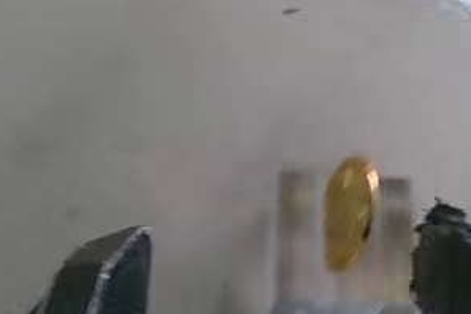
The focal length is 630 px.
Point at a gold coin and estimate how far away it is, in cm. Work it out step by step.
Location: (352, 213)
Opposite edges: (352, 157), (352, 267)
Size in pixels = 267 - 157 = 110 px
Real size ≈ 2.1 cm
Depth = focal length · real size / size in pixels = 630 · 2.1 / 110 = 12.0 cm
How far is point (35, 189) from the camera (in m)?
0.143
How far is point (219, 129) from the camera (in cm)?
15.4
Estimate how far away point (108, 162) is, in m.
0.147
